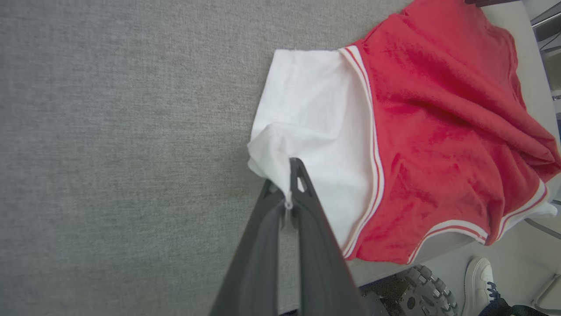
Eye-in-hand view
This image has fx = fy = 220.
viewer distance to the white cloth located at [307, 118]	146mm
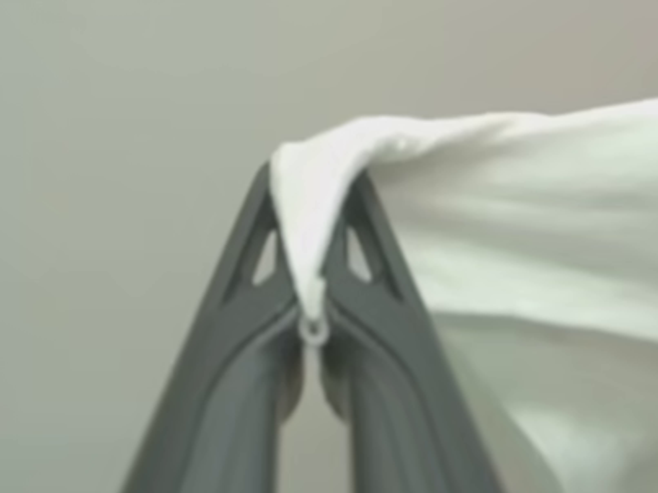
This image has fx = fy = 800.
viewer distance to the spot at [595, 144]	118mm
